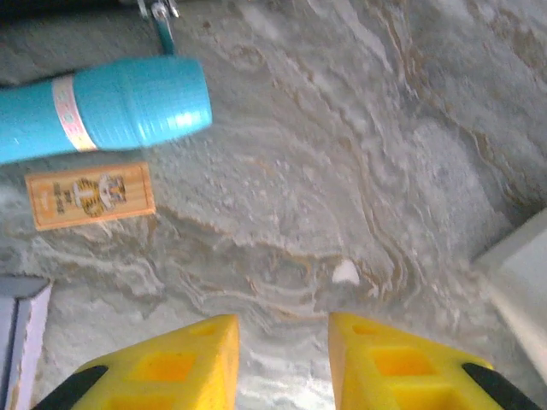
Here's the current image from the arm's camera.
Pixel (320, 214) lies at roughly 0.231 m from the camera.
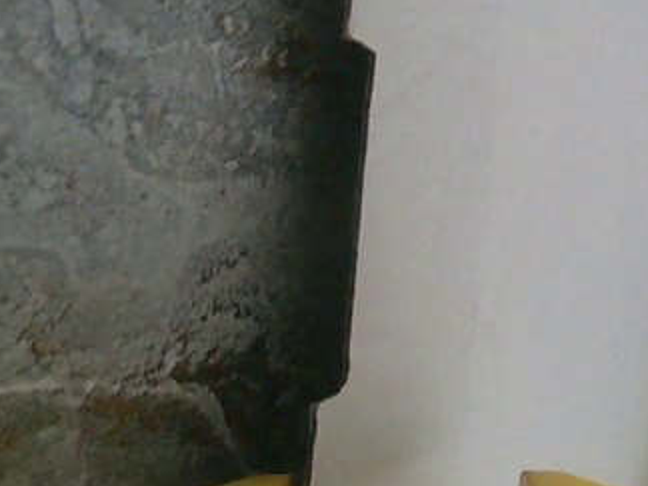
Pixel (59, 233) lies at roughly 0.073 m from the camera.
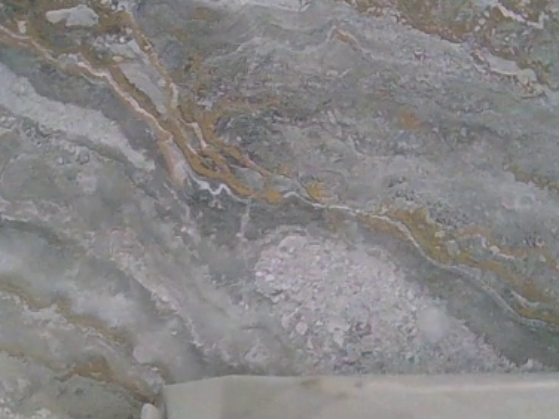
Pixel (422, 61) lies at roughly 0.233 m from the camera.
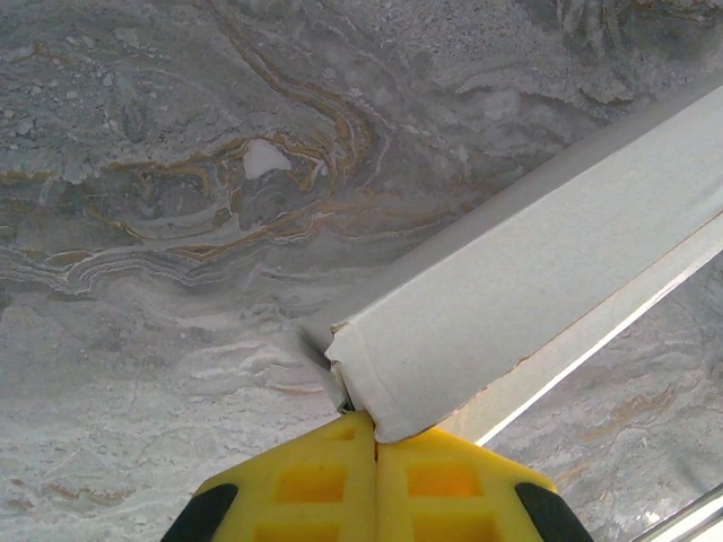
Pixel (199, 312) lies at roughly 0.204 m from the camera.
